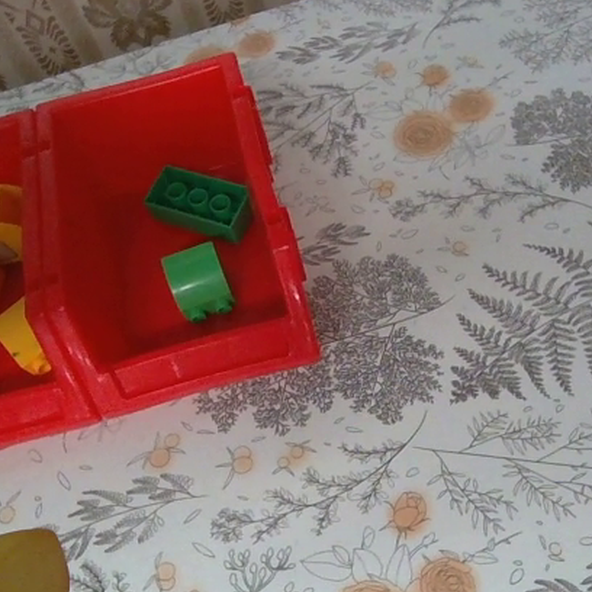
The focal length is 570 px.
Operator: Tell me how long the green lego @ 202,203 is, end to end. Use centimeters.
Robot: 6.8cm
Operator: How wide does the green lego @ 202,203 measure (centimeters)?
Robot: 3.6cm
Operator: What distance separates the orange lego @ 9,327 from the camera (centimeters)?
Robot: 31.7cm
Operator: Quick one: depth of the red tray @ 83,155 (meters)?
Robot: 0.343m
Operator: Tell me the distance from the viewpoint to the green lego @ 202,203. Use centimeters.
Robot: 35.2cm
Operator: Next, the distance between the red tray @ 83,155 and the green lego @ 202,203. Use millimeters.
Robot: 77mm
